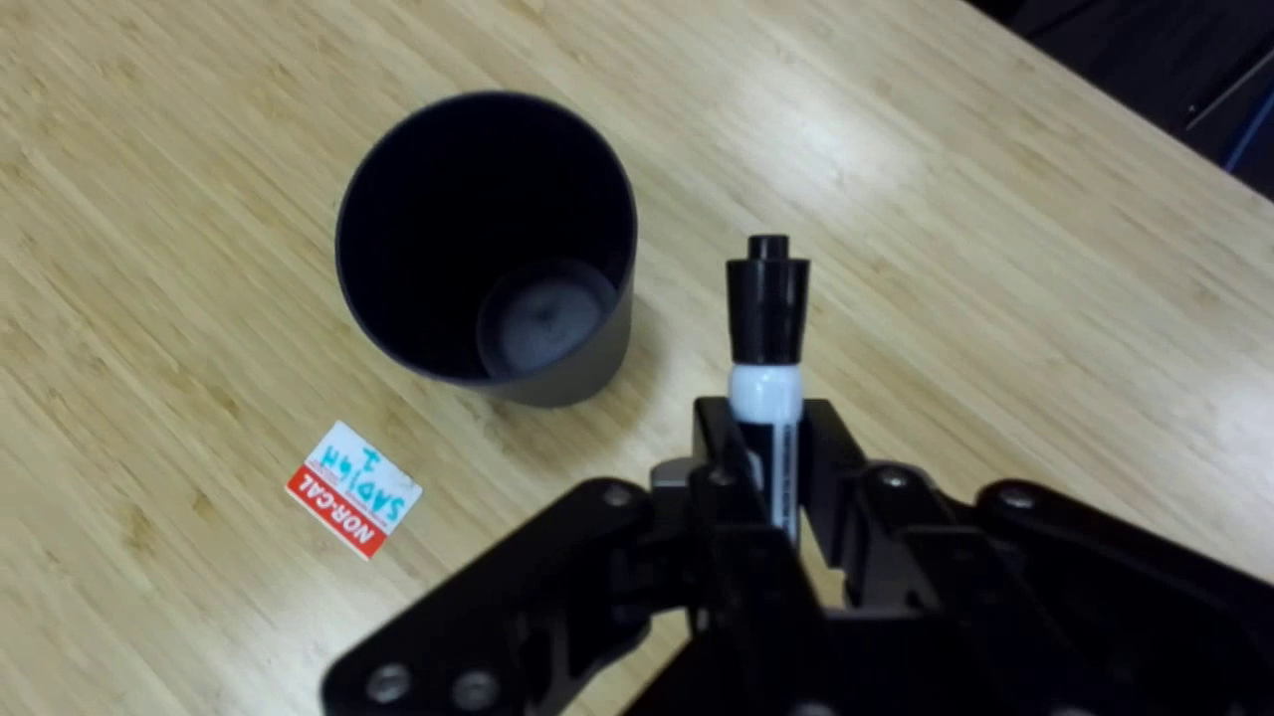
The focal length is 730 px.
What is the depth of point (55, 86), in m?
0.363
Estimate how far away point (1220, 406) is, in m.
0.294
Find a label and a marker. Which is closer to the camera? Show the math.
Label: at (351, 485), depth ≈ 31.8 cm
Marker: at (767, 276), depth ≈ 15.2 cm
Depths: 15.2 < 31.8
Closer: marker
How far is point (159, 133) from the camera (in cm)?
35.3
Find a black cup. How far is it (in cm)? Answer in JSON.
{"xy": [489, 212], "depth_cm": 27.1}
